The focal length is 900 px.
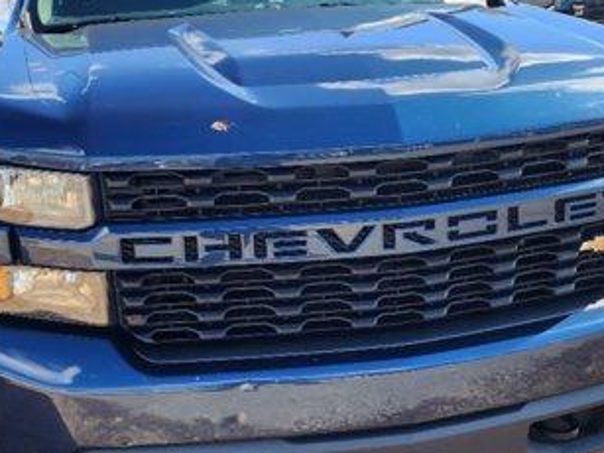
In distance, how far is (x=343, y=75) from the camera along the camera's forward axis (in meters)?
2.06

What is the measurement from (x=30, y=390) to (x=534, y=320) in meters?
1.11

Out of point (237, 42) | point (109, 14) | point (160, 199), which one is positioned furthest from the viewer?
point (109, 14)

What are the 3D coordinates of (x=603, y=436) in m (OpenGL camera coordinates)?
(0.71, -0.50, -2.13)

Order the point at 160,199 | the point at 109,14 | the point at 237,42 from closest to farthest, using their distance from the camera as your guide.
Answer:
1. the point at 160,199
2. the point at 237,42
3. the point at 109,14

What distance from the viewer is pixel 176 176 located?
186 cm

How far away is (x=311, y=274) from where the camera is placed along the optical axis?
1.93 meters

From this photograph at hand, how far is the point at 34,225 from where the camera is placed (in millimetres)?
1910

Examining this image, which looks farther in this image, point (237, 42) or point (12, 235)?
point (237, 42)

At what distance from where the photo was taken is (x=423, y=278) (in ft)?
6.48

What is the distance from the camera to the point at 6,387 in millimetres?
1896

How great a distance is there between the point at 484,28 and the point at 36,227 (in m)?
1.36

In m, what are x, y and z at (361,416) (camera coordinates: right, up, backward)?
(0.12, -0.40, -1.90)

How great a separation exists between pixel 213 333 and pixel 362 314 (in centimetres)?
33

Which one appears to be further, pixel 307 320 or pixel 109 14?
pixel 109 14

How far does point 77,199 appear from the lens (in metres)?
1.88

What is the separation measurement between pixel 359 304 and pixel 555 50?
86cm

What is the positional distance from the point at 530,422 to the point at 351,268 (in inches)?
20.8

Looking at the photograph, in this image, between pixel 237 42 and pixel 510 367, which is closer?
pixel 510 367

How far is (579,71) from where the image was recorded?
7.00 ft

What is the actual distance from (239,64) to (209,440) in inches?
35.2

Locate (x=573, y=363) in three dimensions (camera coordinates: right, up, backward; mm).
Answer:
(604, -304, -2007)

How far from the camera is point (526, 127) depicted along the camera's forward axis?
76.8 inches
